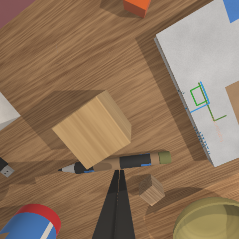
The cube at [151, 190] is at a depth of 18 cm.
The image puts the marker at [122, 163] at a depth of 19 cm.
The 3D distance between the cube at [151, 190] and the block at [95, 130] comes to 11 cm.
